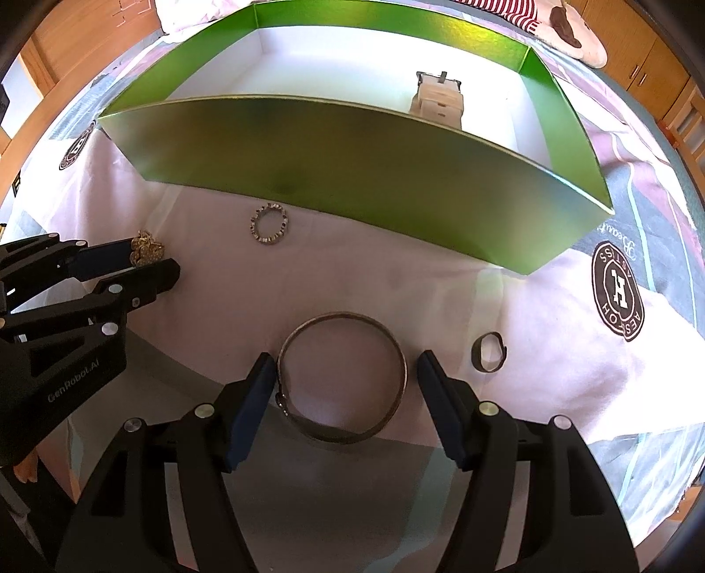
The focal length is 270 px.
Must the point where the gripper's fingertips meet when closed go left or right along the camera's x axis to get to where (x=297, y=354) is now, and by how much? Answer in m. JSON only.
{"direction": "left", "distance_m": 0.024}

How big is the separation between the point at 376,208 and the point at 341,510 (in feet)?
0.483

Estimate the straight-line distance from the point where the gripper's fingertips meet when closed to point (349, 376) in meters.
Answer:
0.012

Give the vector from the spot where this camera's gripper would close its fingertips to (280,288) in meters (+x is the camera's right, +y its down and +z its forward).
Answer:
(-0.034, -0.036, 0.000)

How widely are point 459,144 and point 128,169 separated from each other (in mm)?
250

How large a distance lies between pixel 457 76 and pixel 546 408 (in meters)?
0.284

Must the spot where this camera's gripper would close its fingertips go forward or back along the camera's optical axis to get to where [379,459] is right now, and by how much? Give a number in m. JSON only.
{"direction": "back", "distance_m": 0.024}

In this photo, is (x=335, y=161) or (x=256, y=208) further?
(x=256, y=208)

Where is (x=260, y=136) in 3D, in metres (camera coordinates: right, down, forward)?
(-0.036, -0.063, 0.096)

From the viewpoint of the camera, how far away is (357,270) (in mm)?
133

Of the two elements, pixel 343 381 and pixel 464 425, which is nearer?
pixel 464 425

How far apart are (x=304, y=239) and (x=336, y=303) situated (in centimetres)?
3.8

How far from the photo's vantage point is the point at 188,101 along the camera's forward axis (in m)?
0.079

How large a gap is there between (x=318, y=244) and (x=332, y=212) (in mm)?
19

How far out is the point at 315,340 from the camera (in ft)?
0.402

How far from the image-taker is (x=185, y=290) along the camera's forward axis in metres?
0.129

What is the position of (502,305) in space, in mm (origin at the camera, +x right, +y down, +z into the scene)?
(82, 10, 128)

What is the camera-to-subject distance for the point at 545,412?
0.109m

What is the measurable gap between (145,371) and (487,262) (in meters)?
0.199

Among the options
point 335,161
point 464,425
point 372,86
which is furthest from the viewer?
point 372,86

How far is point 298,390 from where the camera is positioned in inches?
4.54

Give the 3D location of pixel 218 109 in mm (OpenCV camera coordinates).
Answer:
(-52, -72, 83)

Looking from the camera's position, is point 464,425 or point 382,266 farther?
point 382,266

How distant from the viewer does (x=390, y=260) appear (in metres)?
0.134

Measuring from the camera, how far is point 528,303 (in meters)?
0.128

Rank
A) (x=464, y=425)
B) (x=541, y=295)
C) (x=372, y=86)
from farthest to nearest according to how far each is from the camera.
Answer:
(x=372, y=86)
(x=541, y=295)
(x=464, y=425)

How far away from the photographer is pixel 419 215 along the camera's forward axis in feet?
0.390
